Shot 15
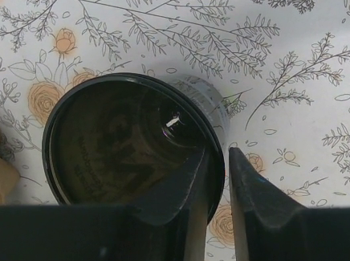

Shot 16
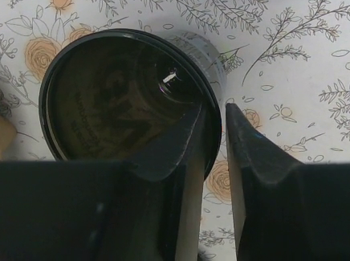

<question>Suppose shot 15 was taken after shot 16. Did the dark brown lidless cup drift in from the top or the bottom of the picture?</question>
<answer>The top.</answer>
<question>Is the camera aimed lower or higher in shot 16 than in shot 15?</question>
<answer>Lower.</answer>
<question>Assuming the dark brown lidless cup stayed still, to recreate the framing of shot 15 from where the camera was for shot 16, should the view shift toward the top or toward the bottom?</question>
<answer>Toward the top.</answer>
